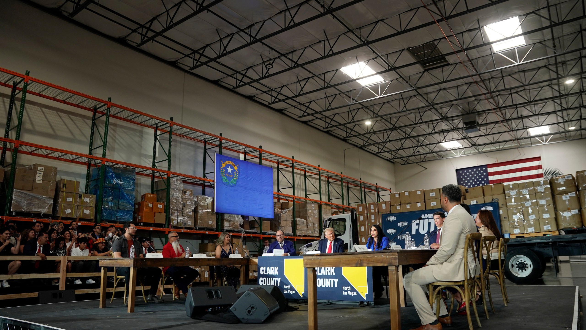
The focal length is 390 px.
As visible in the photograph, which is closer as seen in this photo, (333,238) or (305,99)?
(333,238)

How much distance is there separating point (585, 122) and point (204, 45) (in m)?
18.1

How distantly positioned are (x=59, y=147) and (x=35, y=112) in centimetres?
98

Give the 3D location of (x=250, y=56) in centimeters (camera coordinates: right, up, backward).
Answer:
(-139, 354, -1265)

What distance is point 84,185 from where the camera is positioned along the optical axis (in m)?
10.2

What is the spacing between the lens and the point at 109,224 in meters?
9.39

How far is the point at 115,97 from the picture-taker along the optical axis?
36.0ft

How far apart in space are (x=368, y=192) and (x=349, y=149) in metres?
3.13

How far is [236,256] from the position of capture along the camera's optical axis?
23.0 ft

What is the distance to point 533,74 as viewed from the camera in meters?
14.1

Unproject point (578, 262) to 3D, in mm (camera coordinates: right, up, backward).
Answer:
(12235, -4180, -16562)

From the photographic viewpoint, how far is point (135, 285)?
5504 mm

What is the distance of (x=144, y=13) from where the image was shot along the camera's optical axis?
33.8 feet

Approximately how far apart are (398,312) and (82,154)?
8.74m

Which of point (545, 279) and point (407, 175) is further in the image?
point (407, 175)

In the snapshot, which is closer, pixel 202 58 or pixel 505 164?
pixel 202 58

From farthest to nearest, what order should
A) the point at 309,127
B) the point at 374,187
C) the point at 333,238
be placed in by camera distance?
1. the point at 374,187
2. the point at 309,127
3. the point at 333,238

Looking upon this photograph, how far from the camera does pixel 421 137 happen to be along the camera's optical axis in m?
21.0

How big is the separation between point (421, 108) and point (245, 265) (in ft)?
38.0

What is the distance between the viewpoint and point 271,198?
1375 cm

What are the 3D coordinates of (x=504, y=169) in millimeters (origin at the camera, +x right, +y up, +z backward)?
(11258, -214, -20625)

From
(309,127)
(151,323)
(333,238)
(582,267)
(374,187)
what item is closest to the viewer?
(151,323)

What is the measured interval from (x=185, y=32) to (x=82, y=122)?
3.79 meters
